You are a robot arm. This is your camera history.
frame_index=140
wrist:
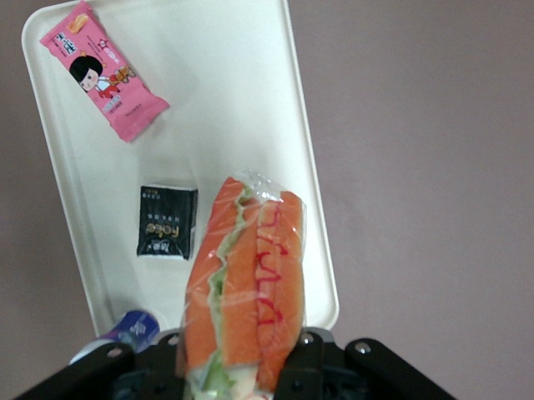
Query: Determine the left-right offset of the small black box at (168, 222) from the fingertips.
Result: 91 millimetres left
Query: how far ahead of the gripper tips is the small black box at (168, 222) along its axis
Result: 161 millimetres
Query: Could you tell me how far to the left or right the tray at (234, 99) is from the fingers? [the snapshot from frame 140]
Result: 28 millimetres left
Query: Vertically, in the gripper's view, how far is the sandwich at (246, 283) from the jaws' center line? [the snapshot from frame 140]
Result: 30 millimetres up
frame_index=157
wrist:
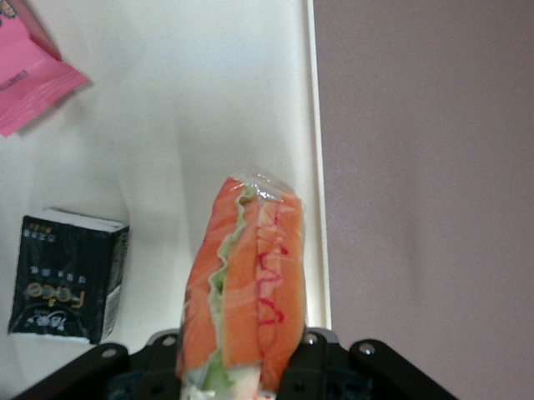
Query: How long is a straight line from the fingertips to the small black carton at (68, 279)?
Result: 109 millimetres
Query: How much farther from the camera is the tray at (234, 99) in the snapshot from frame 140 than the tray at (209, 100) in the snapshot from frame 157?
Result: 129 millimetres
